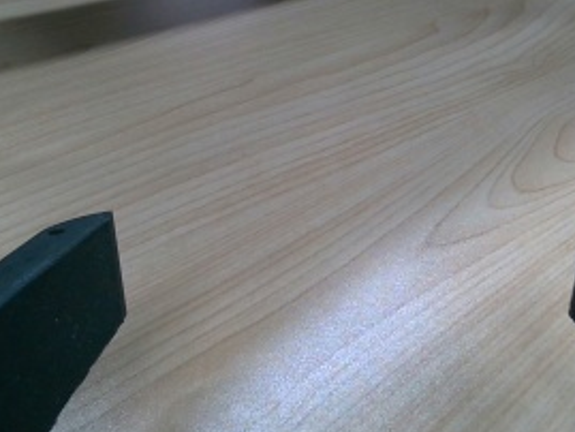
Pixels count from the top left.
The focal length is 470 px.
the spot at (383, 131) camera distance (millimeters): 289
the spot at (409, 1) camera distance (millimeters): 478
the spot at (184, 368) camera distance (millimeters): 171
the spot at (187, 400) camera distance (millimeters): 162
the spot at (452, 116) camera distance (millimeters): 303
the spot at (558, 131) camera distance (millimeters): 288
